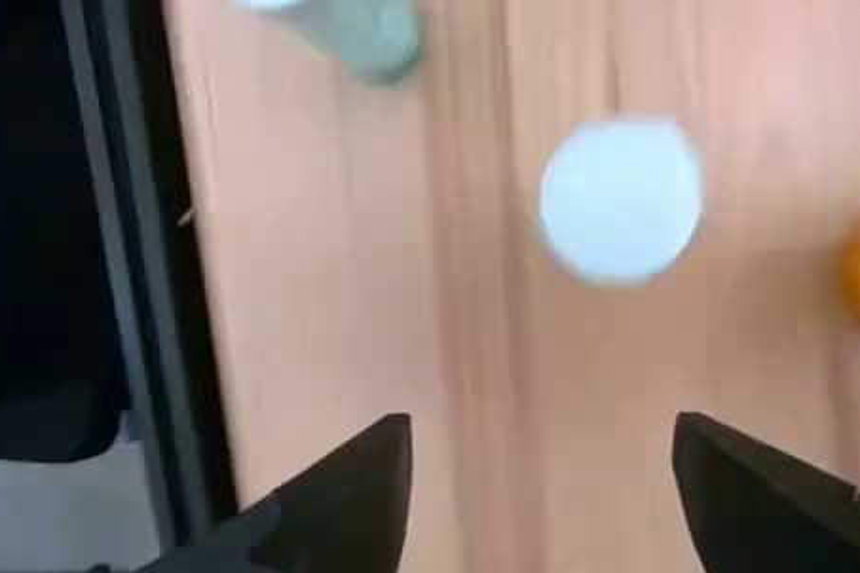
**Is the breadth of the white cap seen at (621,186) smaller than 5 centimetres? Write 1 for yes and 0 for no.**
1

**Camera distance of the white cap seen at (621,186)? A rough figure will do.**
Around 10 centimetres.

